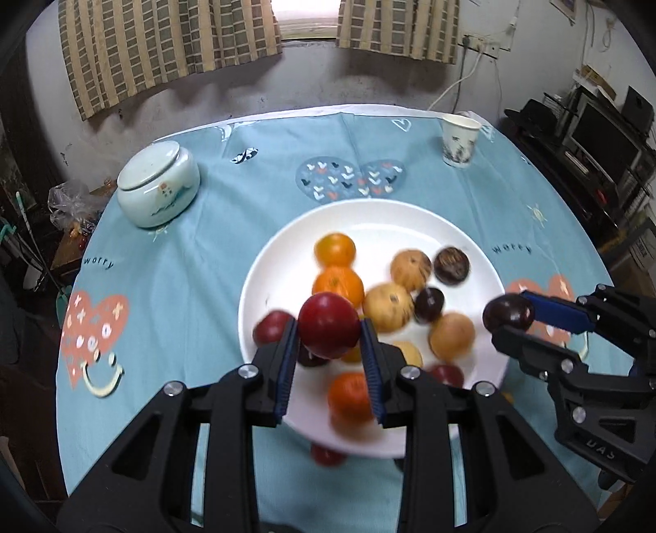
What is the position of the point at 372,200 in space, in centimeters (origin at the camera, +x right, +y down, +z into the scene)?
(5.0, -6.8, 27.6)

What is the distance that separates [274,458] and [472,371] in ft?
0.63

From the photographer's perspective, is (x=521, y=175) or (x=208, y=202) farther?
(x=521, y=175)

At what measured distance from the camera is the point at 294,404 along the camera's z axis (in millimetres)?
173

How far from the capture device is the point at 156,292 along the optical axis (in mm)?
239

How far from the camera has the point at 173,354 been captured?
0.20 m

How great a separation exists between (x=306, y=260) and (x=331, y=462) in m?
0.19

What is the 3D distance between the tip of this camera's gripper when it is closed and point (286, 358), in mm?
44

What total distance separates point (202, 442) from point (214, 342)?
0.10 metres

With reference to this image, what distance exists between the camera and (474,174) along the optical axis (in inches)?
14.50

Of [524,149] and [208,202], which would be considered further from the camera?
[524,149]

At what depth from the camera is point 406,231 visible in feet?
0.90

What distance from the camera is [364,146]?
1.306 feet

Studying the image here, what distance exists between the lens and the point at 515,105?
0.85 meters

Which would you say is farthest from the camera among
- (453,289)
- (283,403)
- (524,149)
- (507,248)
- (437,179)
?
(524,149)

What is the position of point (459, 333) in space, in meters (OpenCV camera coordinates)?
(0.111, 0.062, 0.186)

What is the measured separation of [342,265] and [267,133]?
0.33 m

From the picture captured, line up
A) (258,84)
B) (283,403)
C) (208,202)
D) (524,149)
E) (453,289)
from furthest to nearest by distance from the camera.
(524,149) > (258,84) > (208,202) > (453,289) > (283,403)

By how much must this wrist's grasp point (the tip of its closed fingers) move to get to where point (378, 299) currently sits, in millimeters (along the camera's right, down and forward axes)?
(42, -2, 74)

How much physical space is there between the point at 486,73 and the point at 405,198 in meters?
1.06

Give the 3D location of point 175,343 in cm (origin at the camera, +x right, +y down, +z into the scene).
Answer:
(-15.3, 8.3, 20.9)

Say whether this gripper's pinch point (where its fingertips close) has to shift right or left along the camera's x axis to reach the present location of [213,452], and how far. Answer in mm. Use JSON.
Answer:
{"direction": "left", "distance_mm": 27}

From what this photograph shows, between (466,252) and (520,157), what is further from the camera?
(520,157)

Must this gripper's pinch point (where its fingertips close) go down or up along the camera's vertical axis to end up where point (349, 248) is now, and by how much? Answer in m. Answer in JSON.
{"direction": "up", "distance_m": 0.046}

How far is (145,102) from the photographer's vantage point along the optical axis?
0.67m

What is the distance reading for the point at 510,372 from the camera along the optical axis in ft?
0.63

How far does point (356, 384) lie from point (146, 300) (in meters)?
0.24
